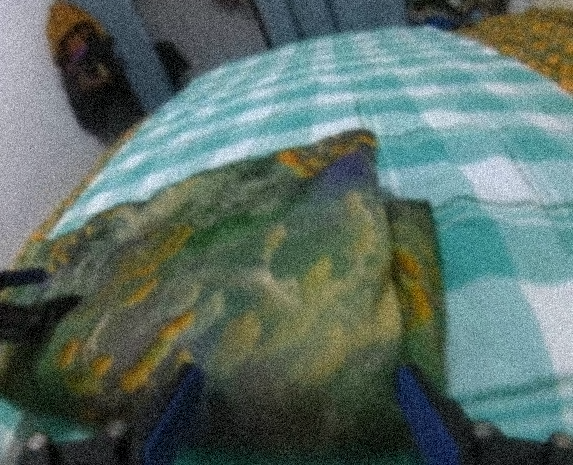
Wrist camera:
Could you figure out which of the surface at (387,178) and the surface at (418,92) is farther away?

the surface at (418,92)

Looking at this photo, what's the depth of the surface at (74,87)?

~165.9 centimeters

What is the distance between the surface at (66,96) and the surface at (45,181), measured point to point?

~69.9 centimeters

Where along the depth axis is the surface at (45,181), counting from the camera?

~162.8 centimeters

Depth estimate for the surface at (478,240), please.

~21.1 centimeters

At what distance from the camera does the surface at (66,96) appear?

~172.9 centimeters

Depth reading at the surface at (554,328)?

~13.1 centimeters

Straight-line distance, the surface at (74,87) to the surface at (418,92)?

~227.6 centimeters

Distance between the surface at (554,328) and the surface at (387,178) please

~22.2 centimeters

